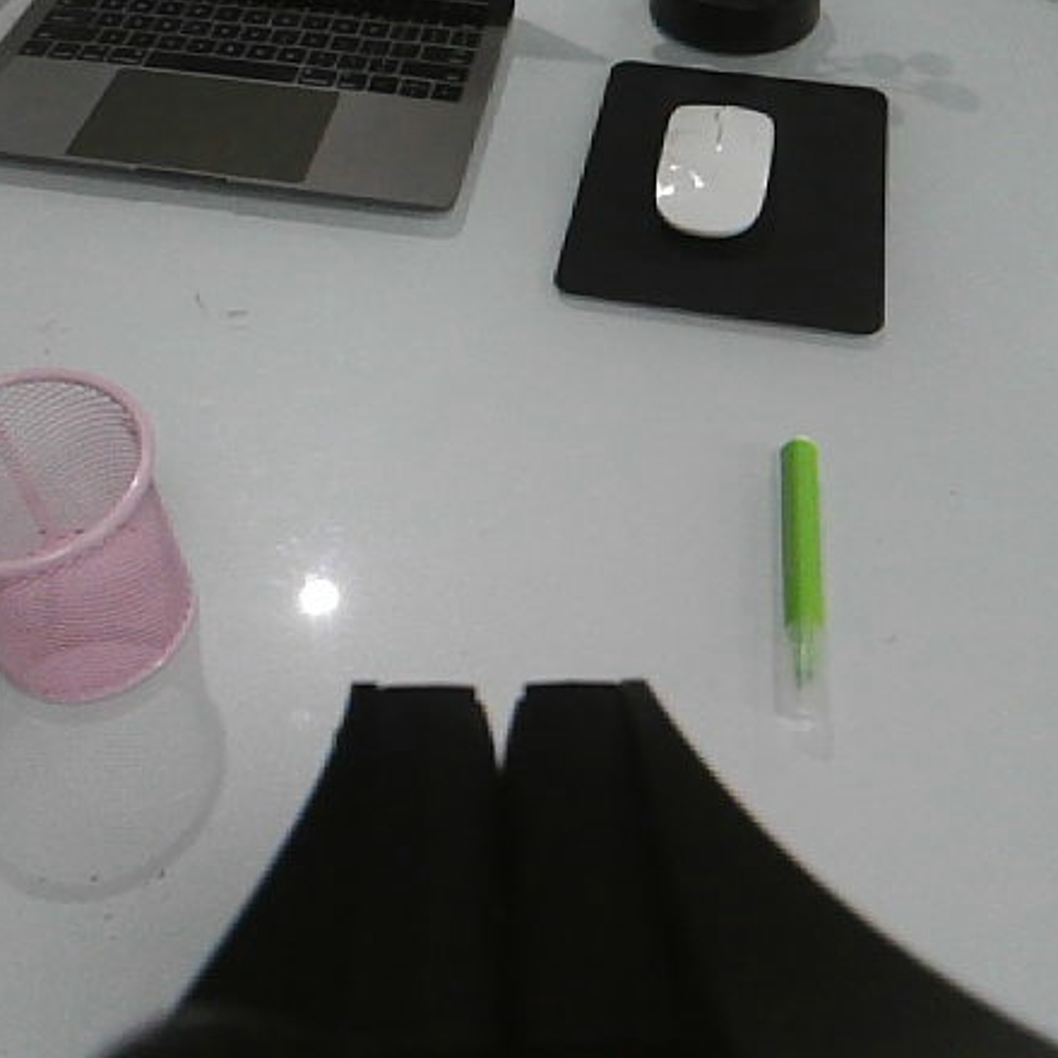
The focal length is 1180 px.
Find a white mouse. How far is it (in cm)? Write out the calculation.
Pixel: (715, 157)
Edge pixels: (659, 159), (767, 181)
Span in pixels = √((767 − 659)² + (181 − 159)²) = 110 px
Real span ≈ 5.7 cm
Distance = focal length × real span ÷ span in pixels = 1180 × 5.7 ÷ 110 = 61.1 cm
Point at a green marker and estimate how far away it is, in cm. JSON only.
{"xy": [801, 455], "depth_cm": 51.5}
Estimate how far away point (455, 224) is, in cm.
63.5
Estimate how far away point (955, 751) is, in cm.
44.5
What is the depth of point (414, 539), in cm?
50.7
